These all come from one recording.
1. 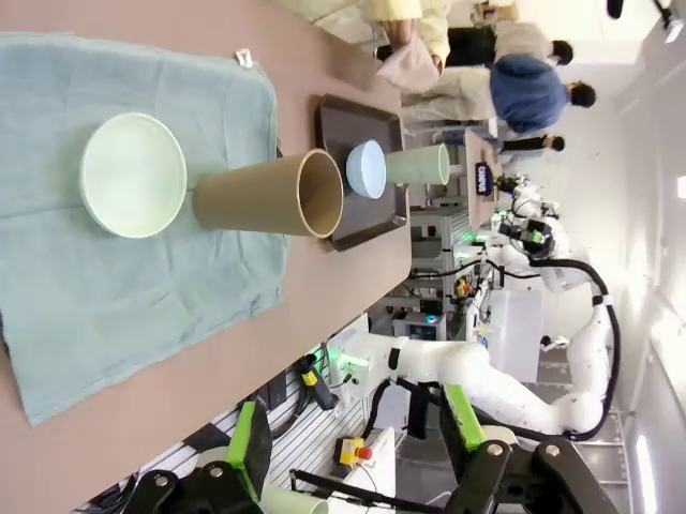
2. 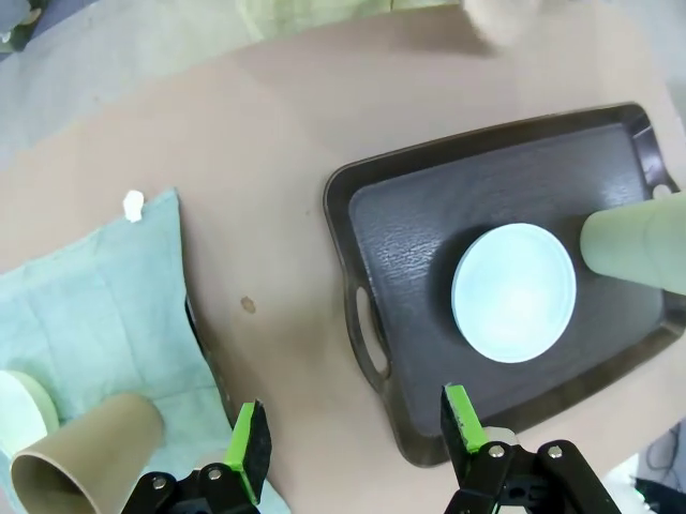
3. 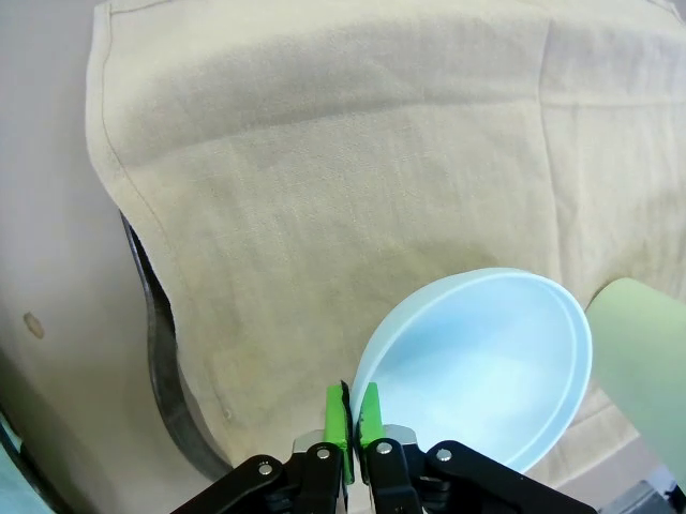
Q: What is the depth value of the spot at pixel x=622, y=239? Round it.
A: about 22 cm
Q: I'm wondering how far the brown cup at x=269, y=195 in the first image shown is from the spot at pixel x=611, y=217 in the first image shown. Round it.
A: about 515 cm
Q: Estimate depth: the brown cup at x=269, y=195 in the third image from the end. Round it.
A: about 37 cm
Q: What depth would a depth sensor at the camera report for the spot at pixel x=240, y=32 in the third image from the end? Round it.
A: about 52 cm
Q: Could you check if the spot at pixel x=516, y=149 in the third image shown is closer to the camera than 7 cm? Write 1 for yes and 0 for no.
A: 0
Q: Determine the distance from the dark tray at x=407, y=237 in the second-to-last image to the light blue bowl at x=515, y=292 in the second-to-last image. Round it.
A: about 11 cm
